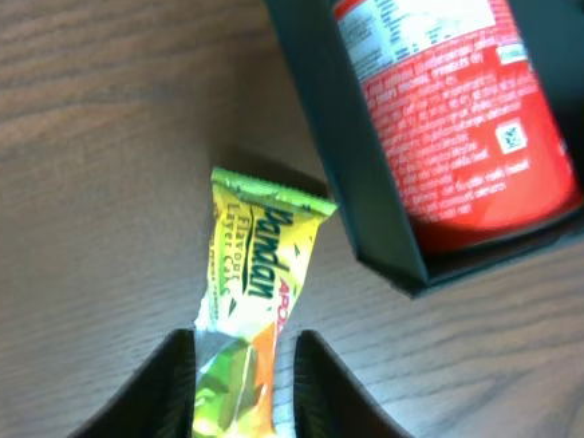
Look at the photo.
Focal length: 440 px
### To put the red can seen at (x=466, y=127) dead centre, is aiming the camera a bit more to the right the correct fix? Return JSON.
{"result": "yes"}

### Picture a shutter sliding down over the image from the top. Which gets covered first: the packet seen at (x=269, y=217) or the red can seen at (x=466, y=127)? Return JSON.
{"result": "the red can"}

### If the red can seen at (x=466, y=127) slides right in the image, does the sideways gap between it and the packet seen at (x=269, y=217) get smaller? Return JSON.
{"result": "no"}

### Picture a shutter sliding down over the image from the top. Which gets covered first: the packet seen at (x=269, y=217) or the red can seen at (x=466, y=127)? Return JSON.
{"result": "the red can"}

